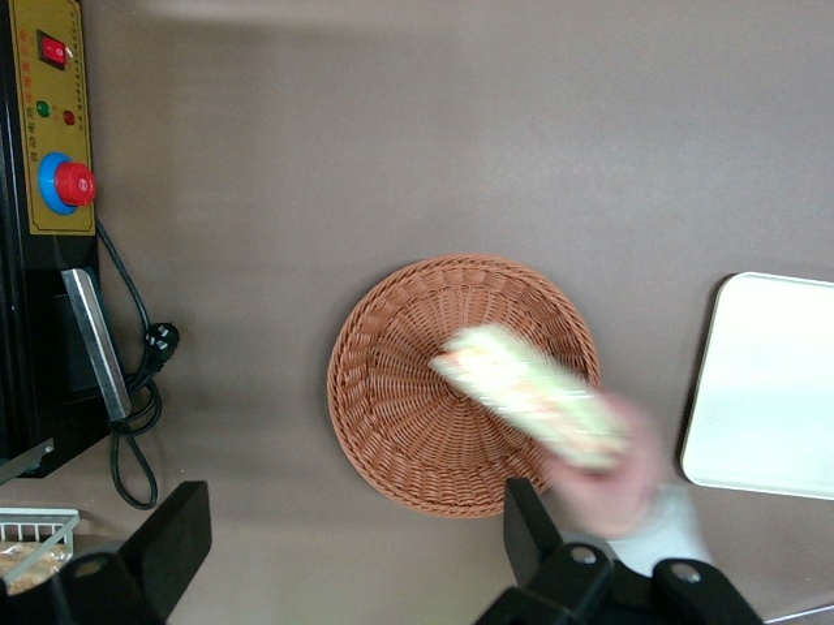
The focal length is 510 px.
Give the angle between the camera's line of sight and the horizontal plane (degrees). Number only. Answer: 82
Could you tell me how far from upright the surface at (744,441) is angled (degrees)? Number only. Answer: 90
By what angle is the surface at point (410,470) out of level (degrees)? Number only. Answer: 48
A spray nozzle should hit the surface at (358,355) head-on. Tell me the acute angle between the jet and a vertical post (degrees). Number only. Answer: 60
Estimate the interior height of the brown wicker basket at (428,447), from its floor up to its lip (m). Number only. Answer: 0.05
